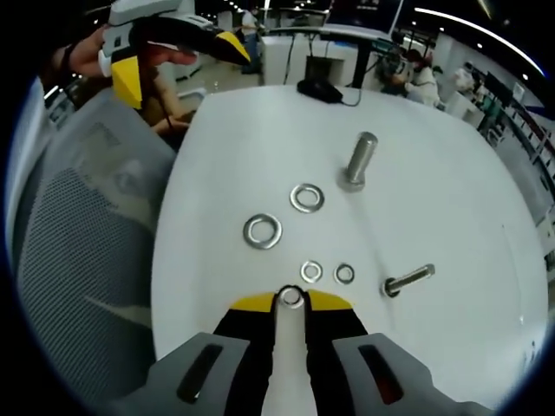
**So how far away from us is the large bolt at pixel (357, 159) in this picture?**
About 16.7 cm.

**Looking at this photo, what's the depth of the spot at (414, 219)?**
About 17.9 cm.

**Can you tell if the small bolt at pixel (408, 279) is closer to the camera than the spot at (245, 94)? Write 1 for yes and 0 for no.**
1

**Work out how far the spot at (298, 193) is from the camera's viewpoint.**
About 19.4 cm.

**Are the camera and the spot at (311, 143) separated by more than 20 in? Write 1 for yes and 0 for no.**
0

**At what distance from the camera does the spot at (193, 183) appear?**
About 20.3 cm.

